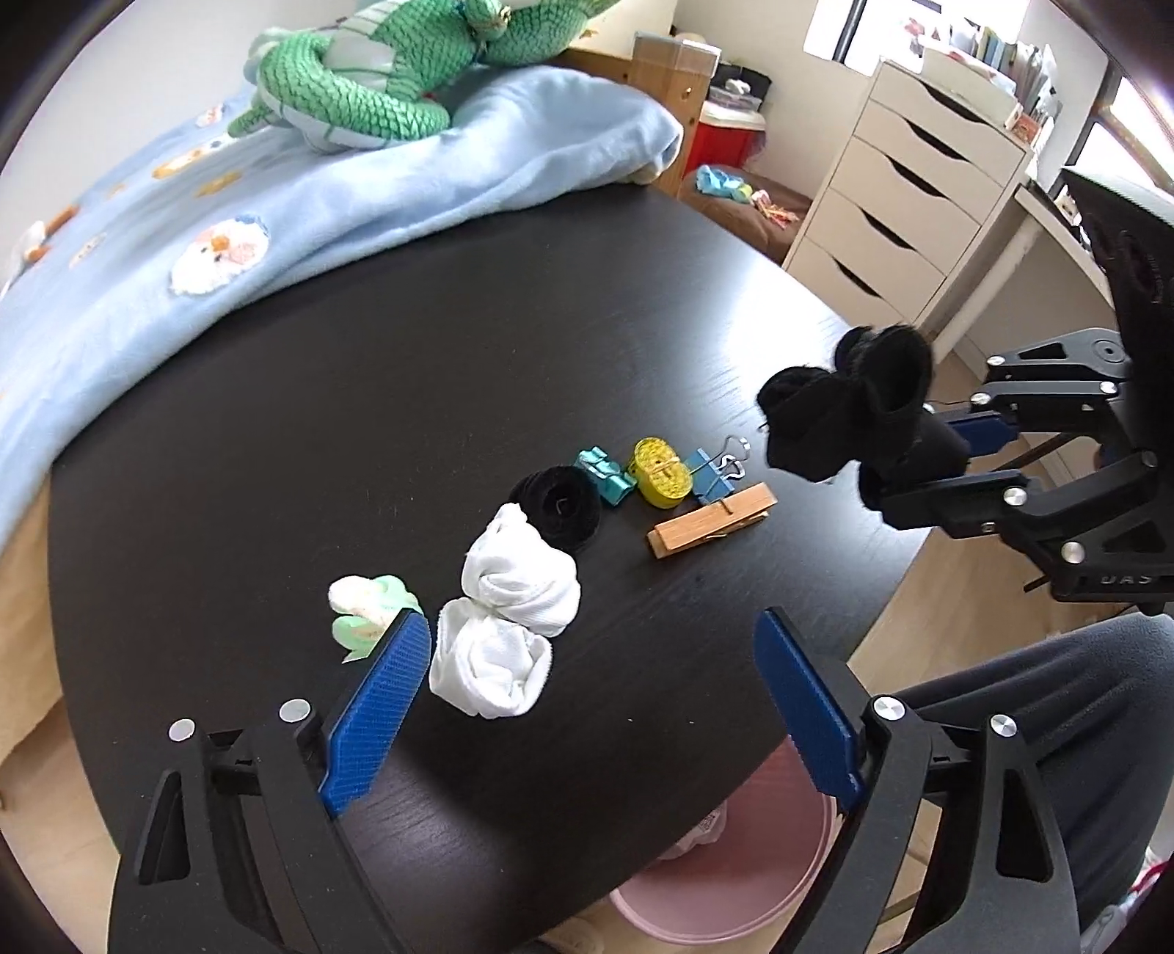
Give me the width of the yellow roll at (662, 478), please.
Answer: 0.023 meters
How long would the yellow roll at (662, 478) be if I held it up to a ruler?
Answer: 0.032 meters
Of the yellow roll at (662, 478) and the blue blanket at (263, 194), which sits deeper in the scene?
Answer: the blue blanket
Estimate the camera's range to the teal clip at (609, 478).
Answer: 0.188 meters
